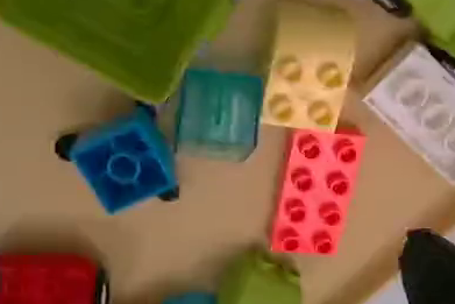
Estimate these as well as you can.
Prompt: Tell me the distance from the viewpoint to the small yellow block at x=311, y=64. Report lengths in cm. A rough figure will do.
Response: 18

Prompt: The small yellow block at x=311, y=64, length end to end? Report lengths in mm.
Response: 51

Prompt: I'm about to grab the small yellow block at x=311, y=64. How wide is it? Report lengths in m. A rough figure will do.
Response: 0.03

